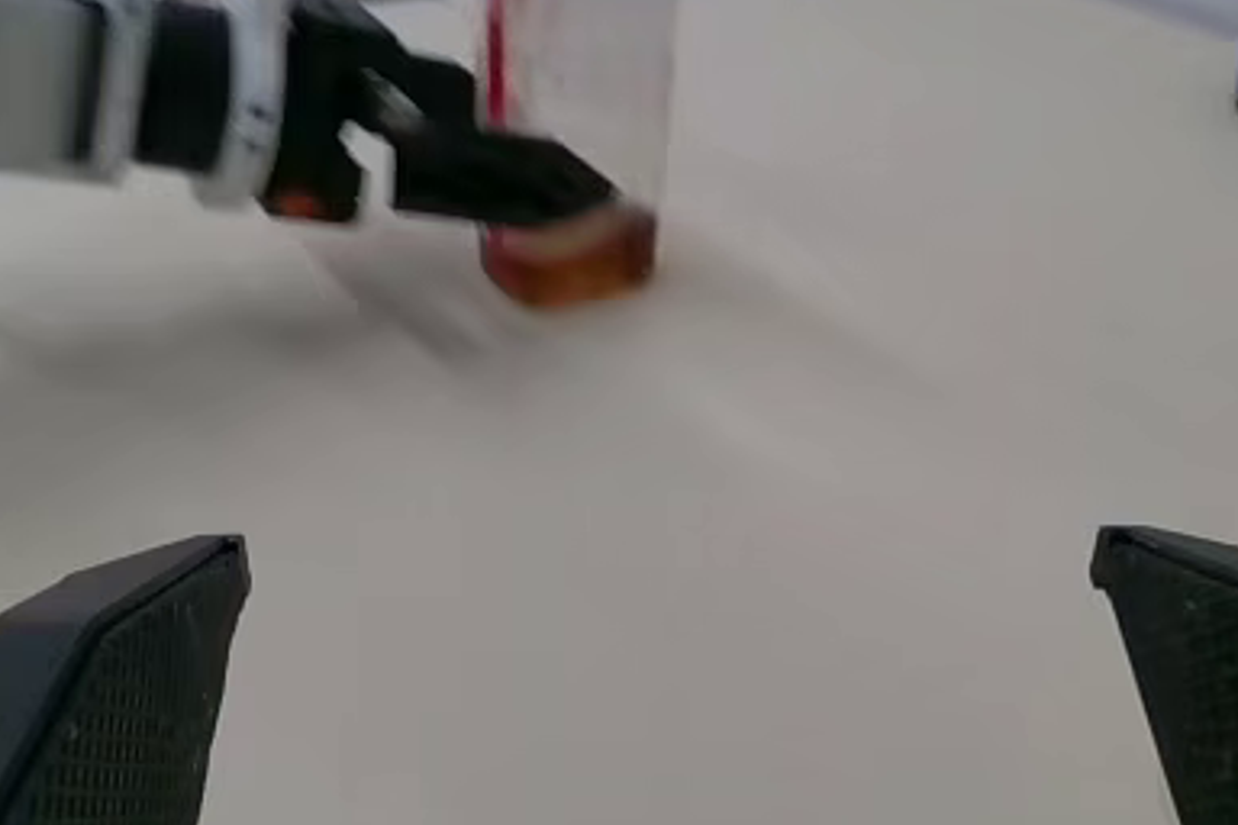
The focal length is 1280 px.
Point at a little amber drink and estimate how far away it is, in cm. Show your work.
Position in the image: (572, 262)
Edges: (481, 40), (672, 40)
Size in the image = 672 - 481 = 191 px
Actual size ~ 5.8 cm
Distance = focal length * actual size / size in the image = 1280 * 5.8 / 191 = 38.9 cm
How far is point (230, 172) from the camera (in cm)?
37.0
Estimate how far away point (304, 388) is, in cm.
38.7
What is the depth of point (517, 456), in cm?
36.1
